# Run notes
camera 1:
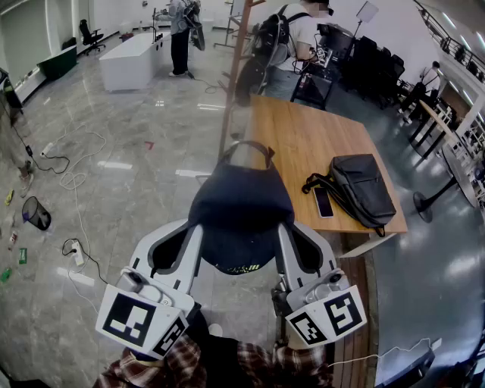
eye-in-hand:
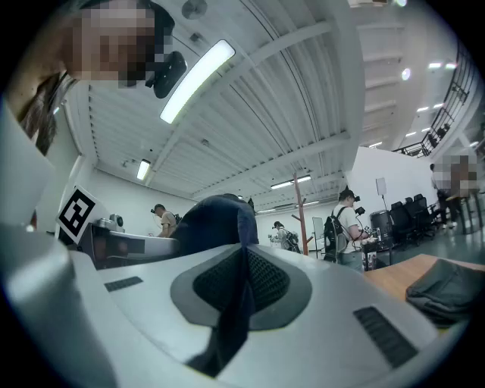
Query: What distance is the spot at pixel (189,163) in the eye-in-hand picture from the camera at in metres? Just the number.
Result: 2.77
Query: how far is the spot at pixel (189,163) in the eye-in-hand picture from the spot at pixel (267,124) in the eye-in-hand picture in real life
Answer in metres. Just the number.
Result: 2.12
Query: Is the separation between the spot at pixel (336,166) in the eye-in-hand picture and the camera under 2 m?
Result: no
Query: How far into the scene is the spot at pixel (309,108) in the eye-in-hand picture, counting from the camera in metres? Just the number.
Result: 1.41
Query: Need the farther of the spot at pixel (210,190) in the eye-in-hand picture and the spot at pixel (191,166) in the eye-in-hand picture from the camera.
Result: spot at pixel (210,190) in the eye-in-hand picture
